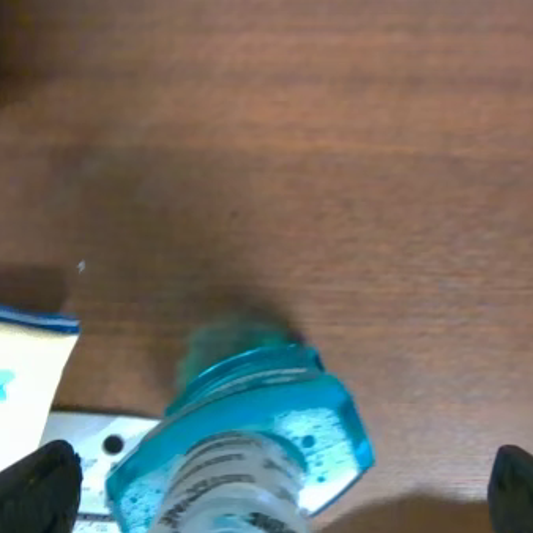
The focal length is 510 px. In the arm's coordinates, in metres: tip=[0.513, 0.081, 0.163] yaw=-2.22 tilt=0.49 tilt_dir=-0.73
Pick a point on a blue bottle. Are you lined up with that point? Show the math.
Blue bottle: pixel (289, 426)
Going straight down, the gripper lands at: (271, 398)
Gap right in the picture ~ 0.007 m
Gap up in the picture ~ -0.009 m
Picture right, in the arm's axes = (cos(yaw), sin(yaw)) = (cos(-2.22), sin(-2.22)) = (-0.605, -0.797)
Picture up, in the arm's axes = (-sin(yaw), cos(yaw)) = (0.797, -0.605)
Move = gap right * picture right + gap up * picture up = 0.007 * (-0.605, -0.797) + (-0.009) * (0.797, -0.605) = (-0.011, 0.000) m
Goal = tip + move = (0.513, 0.081) + (-0.011, 0.000) = (0.502, 0.081) m
Distance to move = sqrt((-0.011)**2 + 0.000**2) = 0.011 m
Lined up (within 0.02 m)? 0.011 < 0.02, so yes
